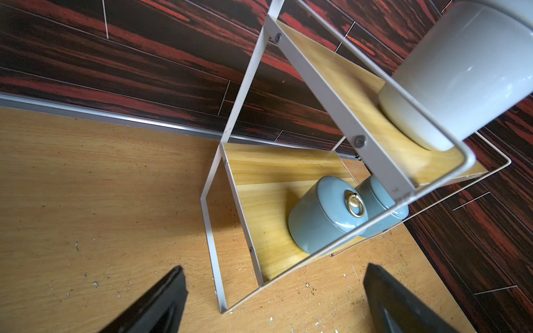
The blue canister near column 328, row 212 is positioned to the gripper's right.
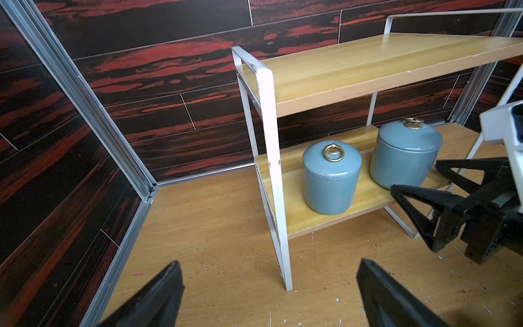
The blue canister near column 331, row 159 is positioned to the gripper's right.
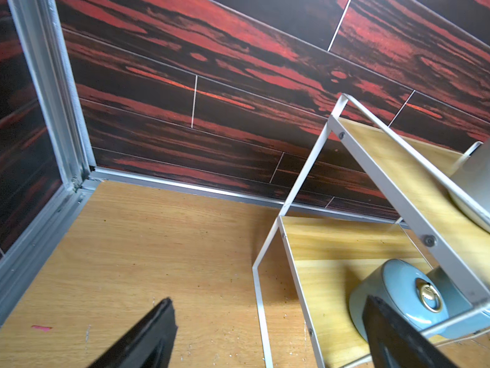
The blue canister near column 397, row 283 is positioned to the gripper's right.
